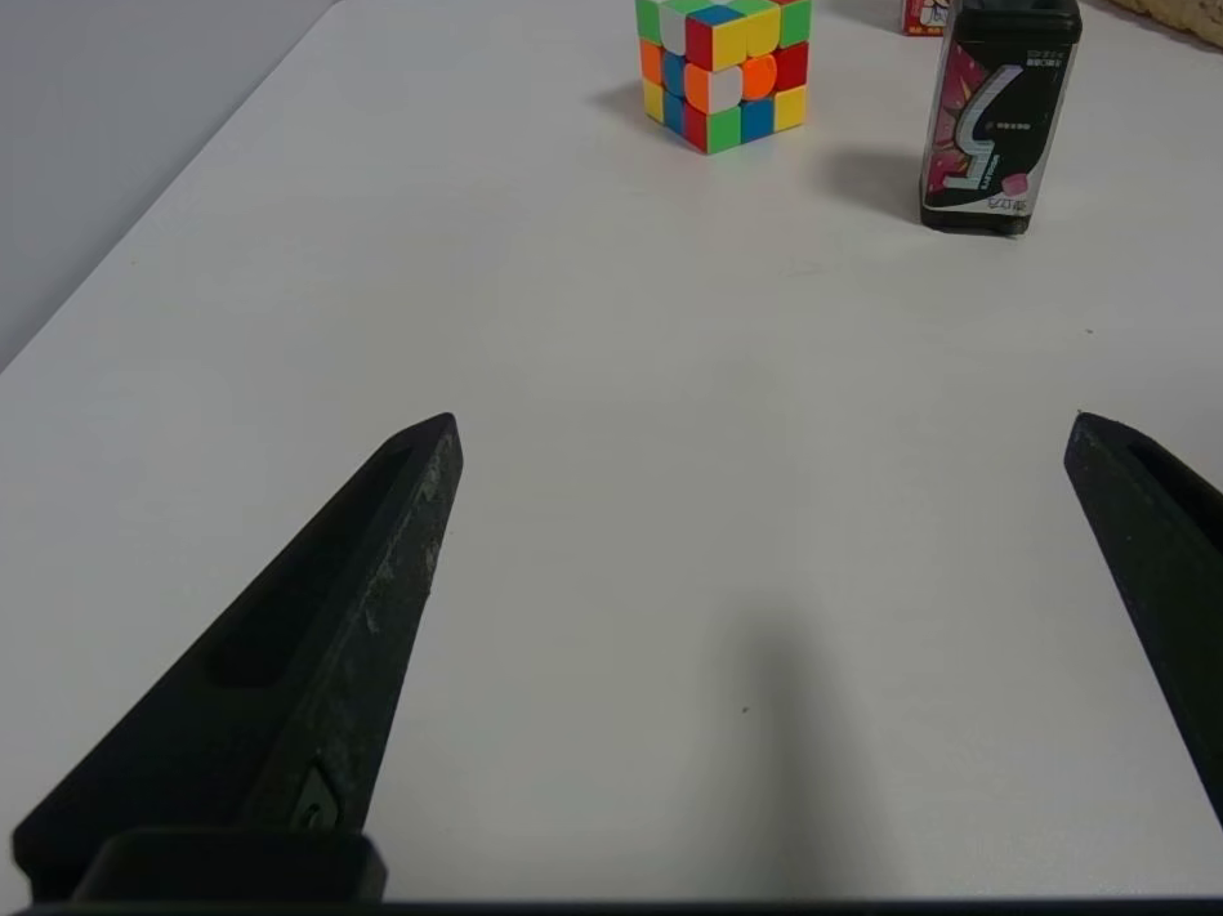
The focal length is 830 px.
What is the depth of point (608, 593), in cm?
20.7
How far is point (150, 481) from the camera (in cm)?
23.9
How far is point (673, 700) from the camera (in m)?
0.19
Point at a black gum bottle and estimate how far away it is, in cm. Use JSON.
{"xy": [999, 117], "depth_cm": 28.1}
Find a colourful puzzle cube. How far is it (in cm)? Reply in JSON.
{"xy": [724, 67], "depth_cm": 34.2}
